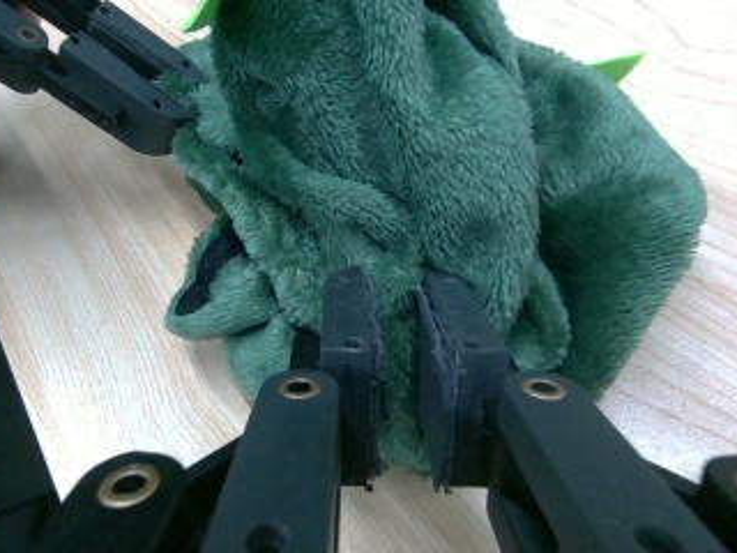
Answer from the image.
The camera sees pixel [173, 362] at a depth of 159 mm.
Along the camera's viewing axis, pixel [459, 468] is 77 mm out.
In camera coordinates, pixel [226, 263] has a depth of 138 mm.
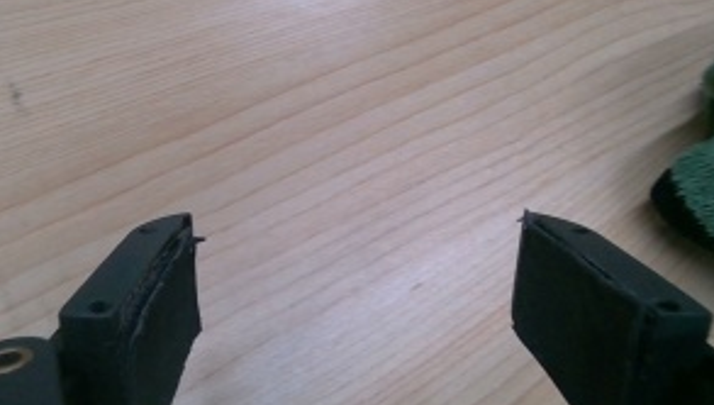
The camera sees pixel [434, 315] at a depth of 157 mm.
Along the camera's viewing axis, pixel [37, 303] is 137 mm out.
In camera coordinates, pixel [415, 181] has a depth of 179 mm.
